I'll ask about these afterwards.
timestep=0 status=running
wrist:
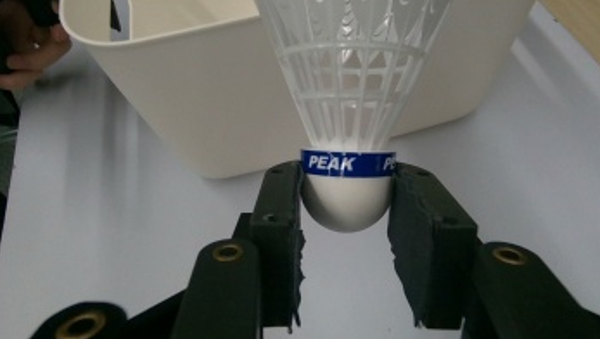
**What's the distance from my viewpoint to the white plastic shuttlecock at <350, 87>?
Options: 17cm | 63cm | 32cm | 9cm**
9cm

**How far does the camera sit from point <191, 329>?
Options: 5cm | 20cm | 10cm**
5cm

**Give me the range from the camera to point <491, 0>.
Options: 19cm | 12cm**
19cm

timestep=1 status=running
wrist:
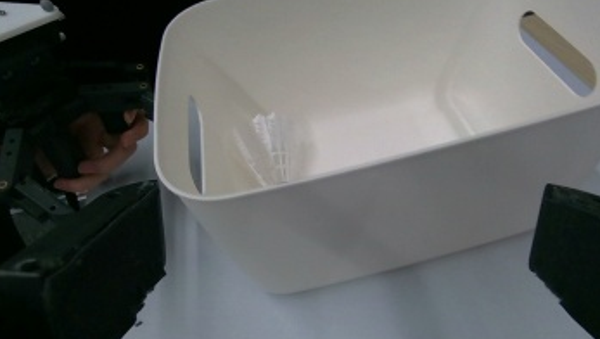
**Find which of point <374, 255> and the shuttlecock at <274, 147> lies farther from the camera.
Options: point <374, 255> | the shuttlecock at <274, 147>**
the shuttlecock at <274, 147>

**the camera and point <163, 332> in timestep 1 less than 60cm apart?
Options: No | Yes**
Yes

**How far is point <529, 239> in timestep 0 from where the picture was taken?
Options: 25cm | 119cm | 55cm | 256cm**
25cm

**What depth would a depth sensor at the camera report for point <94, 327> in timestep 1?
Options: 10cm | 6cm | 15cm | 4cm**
6cm

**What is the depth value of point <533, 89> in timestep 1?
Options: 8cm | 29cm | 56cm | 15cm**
29cm

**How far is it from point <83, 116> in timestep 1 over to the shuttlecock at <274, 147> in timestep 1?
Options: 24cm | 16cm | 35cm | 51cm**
16cm

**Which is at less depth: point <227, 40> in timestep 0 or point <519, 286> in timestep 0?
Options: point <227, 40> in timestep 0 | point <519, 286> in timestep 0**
point <519, 286> in timestep 0

